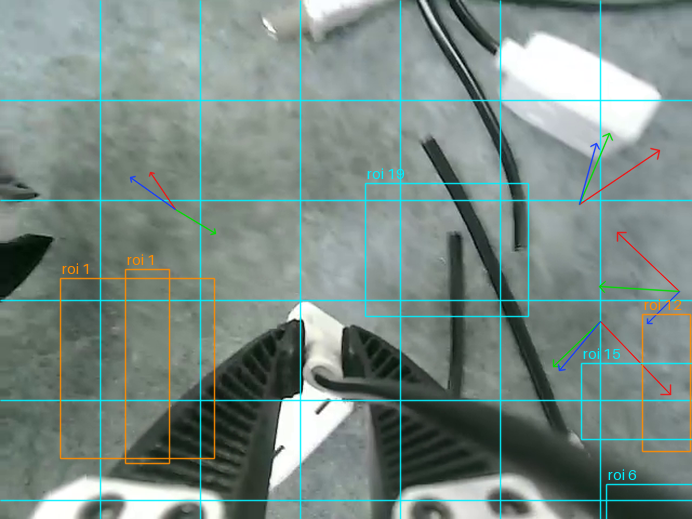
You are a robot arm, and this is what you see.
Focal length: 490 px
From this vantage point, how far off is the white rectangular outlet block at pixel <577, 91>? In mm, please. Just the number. 173
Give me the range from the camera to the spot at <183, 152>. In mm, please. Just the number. 205
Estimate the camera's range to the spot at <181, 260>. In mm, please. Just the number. 199
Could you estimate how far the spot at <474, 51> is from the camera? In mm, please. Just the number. 201
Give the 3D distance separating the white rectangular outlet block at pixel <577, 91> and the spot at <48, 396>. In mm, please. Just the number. 224
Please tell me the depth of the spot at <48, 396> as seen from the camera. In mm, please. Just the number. 186
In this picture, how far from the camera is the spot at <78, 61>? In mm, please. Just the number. 208
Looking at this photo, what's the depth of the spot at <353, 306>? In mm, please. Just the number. 196
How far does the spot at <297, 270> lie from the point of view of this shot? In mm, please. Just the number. 202
